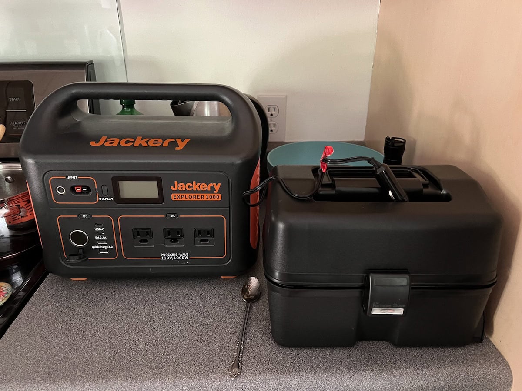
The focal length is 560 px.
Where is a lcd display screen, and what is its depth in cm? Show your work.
Location: (137, 190)
Edge pixels: (112, 188), (162, 191)
Span in pixels = sqrt((162 - 112)^2 + (191 - 188)^2) = 50 px
Actual span ≈ 6.6 cm
Depth = focal length * actual span / span in pixels = 560 * 6.6 / 50 = 73.9 cm
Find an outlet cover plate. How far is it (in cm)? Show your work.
Location: (276, 114)
Edge pixels: (271, 94), (281, 140)
Span in pixels = sqrt((281 - 271)^2 + (140 - 94)^2) = 47 px
Actual span ≈ 10.4 cm
Depth = focal length * actual span / span in pixels = 560 * 10.4 / 47 = 123.9 cm
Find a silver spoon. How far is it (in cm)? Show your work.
Location: (248, 297)
Edge pixels: (232, 379), (253, 276)
Span in pixels = sqrt((253 - 232)^2 + (379 - 276)^2) = 105 px
Actual span ≈ 14.6 cm
Depth = focal length * actual span / span in pixels = 560 * 14.6 / 105 = 77.9 cm
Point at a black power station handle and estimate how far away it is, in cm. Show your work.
Location: (151, 93)
Edge pixels: (49, 94), (251, 104)
Span in pixels = sqrt((251 - 49)^2 + (104 - 94)^2) = 202 px
Actual span ≈ 27.7 cm
Depth = focal length * actual span / span in pixels = 560 * 27.7 / 202 = 76.8 cm
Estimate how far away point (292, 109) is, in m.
1.21
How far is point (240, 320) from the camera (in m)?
0.75
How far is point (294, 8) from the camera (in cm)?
112.4
